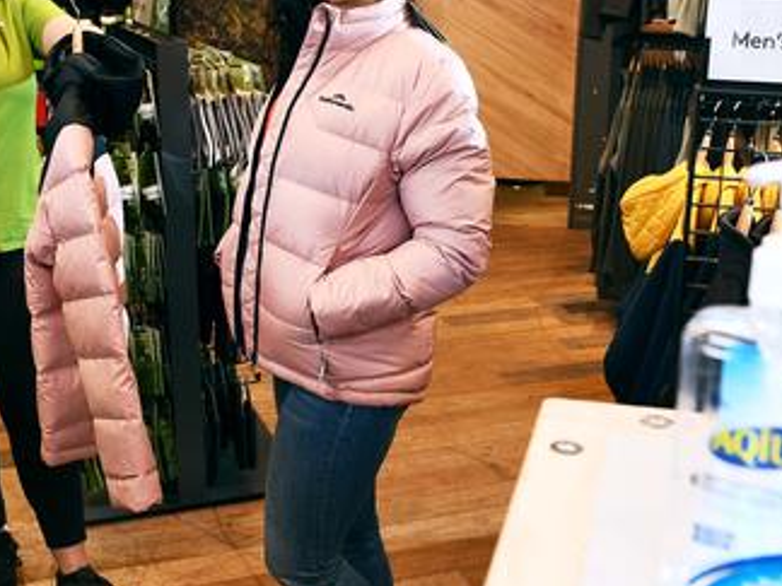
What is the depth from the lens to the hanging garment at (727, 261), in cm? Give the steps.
Edge pixels: (728, 217), (709, 306)
Real size across the view ≈ 13.0 cm
Size in pixels = sqrt((728 - 709)^2 + (306 - 217)^2) = 91 px
Focal length ≈ 1090 px
Depth = focal length * real size / size in pixels = 1090 * 13.0 / 91 = 155.7 cm
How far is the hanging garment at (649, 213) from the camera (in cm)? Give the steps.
Edge pixels: (647, 175), (647, 264)
Real size across the view ≈ 18.4 cm
Size in pixels = 264 - 175 = 89 px
Depth = focal length * real size / size in pixels = 1090 * 18.4 / 89 = 225.3 cm
